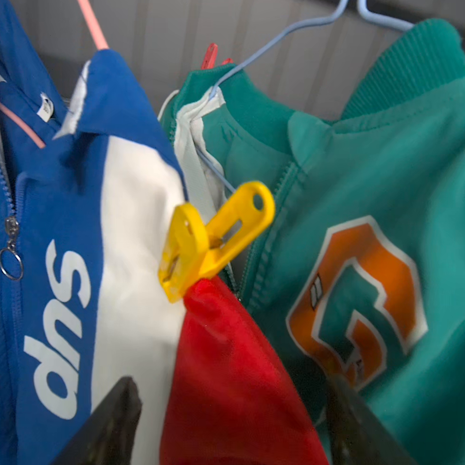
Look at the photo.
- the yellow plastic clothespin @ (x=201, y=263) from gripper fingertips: 0.036 m.
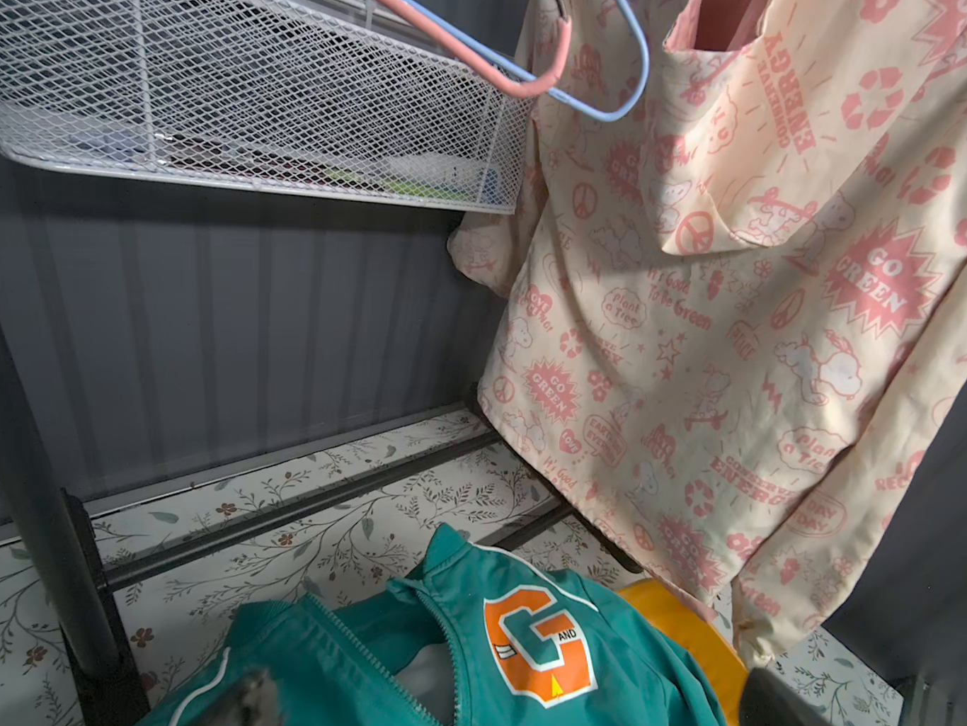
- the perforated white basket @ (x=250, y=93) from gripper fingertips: 0.366 m.
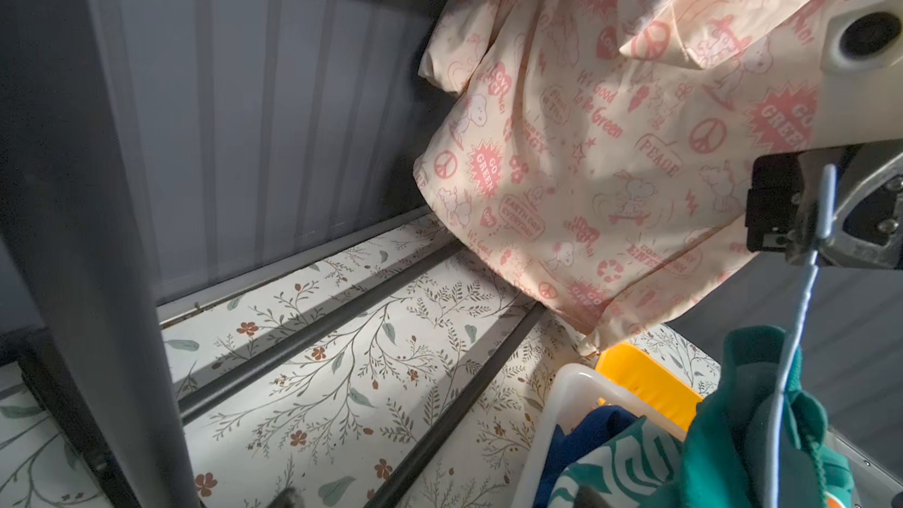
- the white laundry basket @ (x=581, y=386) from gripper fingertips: 0.312 m.
